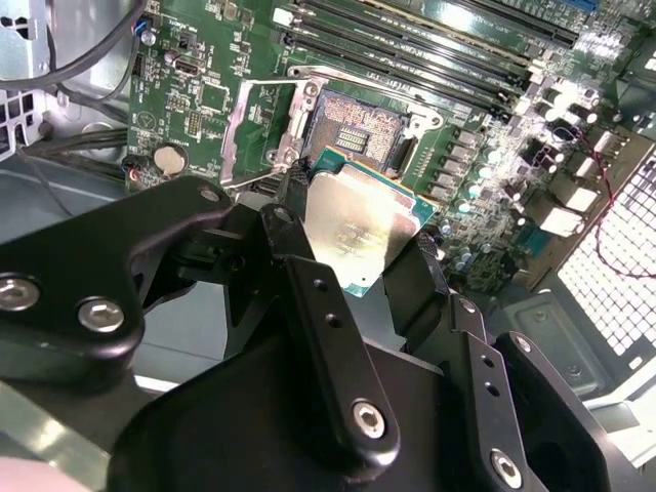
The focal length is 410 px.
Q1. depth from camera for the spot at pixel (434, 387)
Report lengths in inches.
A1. About 3.4 in

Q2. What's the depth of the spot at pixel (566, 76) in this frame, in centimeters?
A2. About 24.6 cm

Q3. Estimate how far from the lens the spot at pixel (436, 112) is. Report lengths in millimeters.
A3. About 258 mm

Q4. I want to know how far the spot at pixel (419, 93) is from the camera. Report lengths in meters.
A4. About 0.251 m

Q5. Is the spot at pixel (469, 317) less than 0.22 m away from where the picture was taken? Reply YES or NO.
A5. YES

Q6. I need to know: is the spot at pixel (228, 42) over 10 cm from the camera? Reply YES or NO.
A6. YES

